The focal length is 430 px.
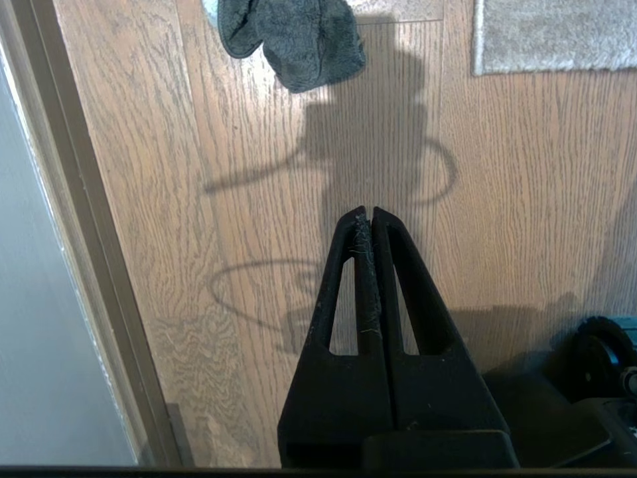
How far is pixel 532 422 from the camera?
1.327 ft

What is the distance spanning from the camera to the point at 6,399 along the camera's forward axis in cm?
36.7

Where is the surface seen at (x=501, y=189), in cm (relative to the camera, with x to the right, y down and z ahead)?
(20.4, -5.5, 47.7)

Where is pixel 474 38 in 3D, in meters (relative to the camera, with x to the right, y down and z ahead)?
(0.151, -0.193, 0.415)

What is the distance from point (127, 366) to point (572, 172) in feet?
1.834

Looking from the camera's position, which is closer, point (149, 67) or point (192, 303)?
point (149, 67)

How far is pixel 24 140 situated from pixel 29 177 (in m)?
0.033

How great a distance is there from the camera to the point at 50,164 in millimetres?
413

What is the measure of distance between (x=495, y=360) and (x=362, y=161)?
32.3 cm

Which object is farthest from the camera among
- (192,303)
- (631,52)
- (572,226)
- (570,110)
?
(192,303)

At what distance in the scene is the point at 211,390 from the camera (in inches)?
23.71

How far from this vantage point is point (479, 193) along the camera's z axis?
480mm

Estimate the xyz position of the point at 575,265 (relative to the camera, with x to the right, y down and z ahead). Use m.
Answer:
(0.310, 0.032, 0.509)

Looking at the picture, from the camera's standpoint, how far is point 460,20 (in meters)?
0.411

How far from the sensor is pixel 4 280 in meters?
0.369

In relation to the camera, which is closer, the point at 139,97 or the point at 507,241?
the point at 139,97

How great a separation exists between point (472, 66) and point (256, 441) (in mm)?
568

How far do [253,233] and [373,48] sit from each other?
0.237 meters

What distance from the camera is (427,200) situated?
0.486 m

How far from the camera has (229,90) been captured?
44.7 centimetres

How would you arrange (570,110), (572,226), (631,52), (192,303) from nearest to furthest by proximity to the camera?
1. (631,52)
2. (570,110)
3. (572,226)
4. (192,303)

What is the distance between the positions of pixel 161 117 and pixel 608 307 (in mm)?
575
